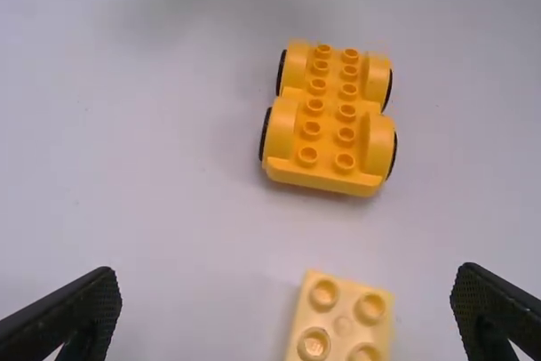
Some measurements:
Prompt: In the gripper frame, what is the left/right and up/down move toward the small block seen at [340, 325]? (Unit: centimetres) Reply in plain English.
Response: Aligning the claw with the small block seen at [340, 325] in the gripper's frame takes 1.8 cm right and 2.6 cm down.

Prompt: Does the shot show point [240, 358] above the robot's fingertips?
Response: No.

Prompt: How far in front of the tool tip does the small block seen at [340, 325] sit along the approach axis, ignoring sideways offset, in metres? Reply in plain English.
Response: The small block seen at [340, 325] lies ahead of the gripper tips, along the gripper axis, by 0.008 m.

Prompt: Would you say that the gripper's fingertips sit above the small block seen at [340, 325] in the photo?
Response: Yes.

